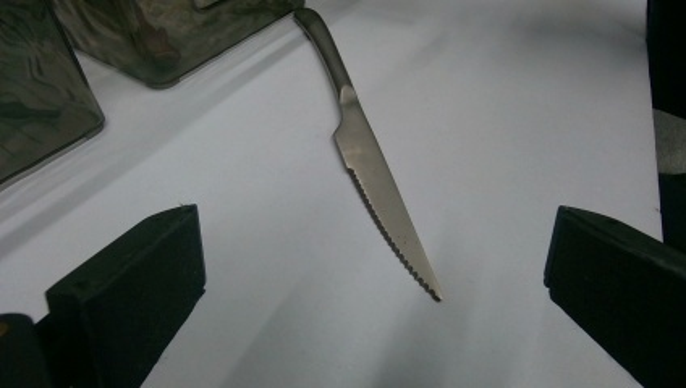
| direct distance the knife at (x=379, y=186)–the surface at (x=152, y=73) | 0.138 m |
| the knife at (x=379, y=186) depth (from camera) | 0.167 m |
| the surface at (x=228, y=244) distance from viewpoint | 0.142 m |
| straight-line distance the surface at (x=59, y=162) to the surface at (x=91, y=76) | 0.068 m |
